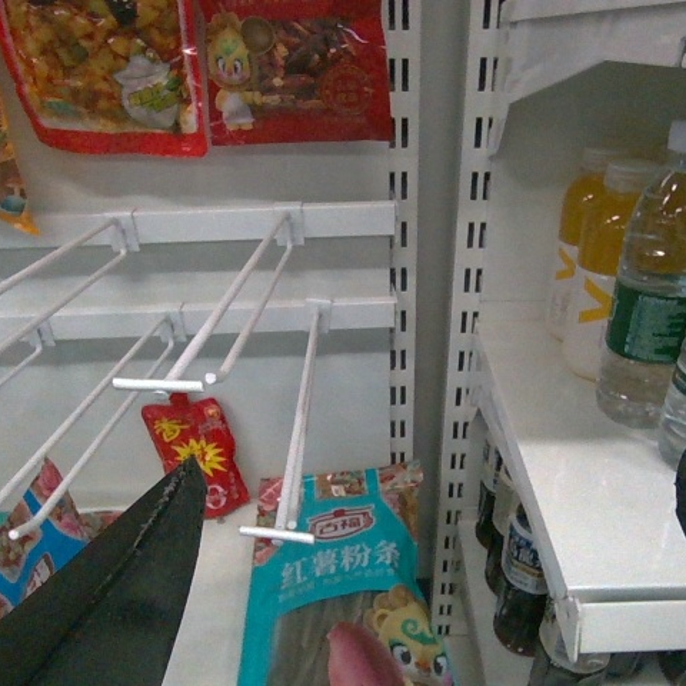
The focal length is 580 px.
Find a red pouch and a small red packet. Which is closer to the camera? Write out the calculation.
Red pouch: pixel (297, 72), depth ≈ 43.0 cm
Small red packet: pixel (183, 428), depth ≈ 63.9 cm
Depths: 43.0 < 63.9
Closer to the camera: red pouch
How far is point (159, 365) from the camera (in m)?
0.583
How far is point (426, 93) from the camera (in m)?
0.511
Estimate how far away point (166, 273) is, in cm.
54.9
